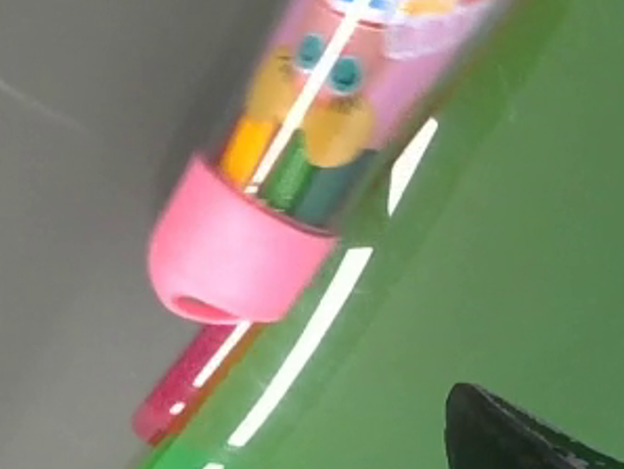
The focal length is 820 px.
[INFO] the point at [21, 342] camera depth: 9.6 in.
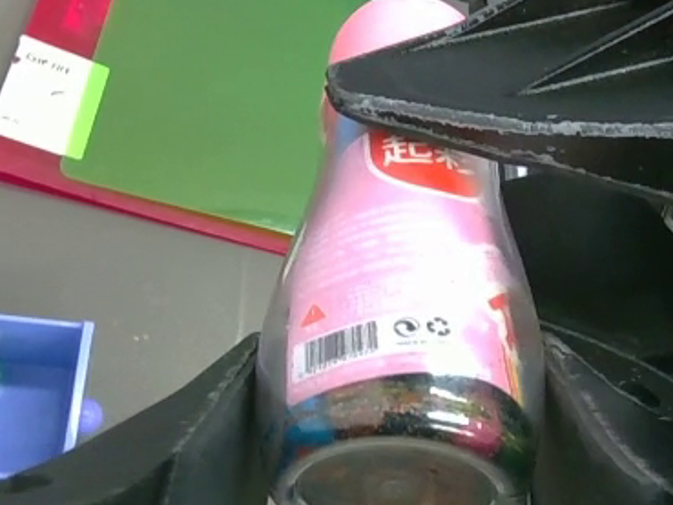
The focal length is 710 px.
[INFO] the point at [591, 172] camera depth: 4.8 in.
